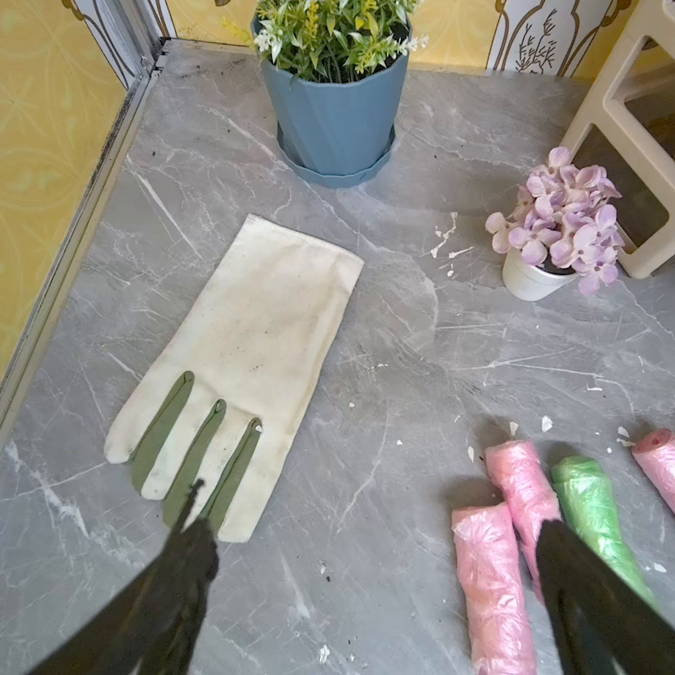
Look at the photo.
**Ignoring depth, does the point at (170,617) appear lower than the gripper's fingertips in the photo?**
Yes.

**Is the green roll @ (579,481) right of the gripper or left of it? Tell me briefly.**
My answer: right.

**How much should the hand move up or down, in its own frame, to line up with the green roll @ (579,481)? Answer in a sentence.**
For the arm to point straight at the green roll @ (579,481), its up/down shift in the gripper's frame is 0.133 m down.

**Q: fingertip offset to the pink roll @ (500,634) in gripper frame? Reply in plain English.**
Approximately 0.082 m to the right, 0.183 m down and 0.069 m forward.

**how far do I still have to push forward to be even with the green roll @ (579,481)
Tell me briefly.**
0.138 m more.

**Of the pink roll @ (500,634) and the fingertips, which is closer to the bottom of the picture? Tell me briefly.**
The pink roll @ (500,634) is closer to the bottom edge than the fingertips.

